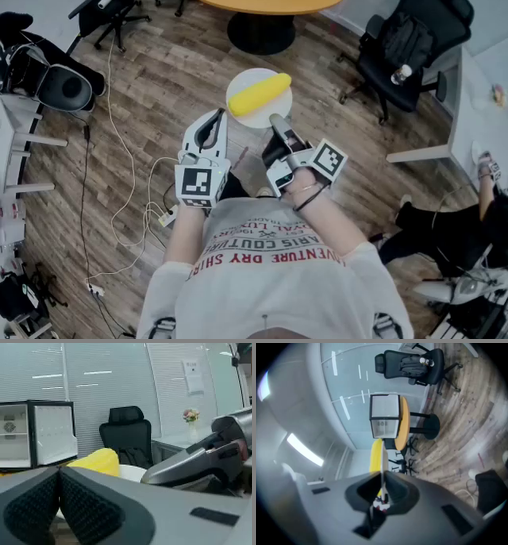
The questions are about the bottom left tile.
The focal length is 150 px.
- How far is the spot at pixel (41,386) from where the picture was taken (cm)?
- The spot at pixel (41,386) has a depth from the camera of 126.8 cm.
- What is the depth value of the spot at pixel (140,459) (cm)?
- The spot at pixel (140,459) lies at roughly 136.4 cm from the camera.
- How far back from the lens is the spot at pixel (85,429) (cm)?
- Relative to the camera, the spot at pixel (85,429) sits at a depth of 152.5 cm.
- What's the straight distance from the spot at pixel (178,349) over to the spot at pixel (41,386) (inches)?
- Between the spot at pixel (178,349) and the spot at pixel (41,386), the distance is 74.2 in.
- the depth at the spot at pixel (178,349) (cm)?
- The spot at pixel (178,349) has a depth from the camera of 189.3 cm.
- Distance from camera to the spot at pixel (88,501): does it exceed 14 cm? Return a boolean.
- False
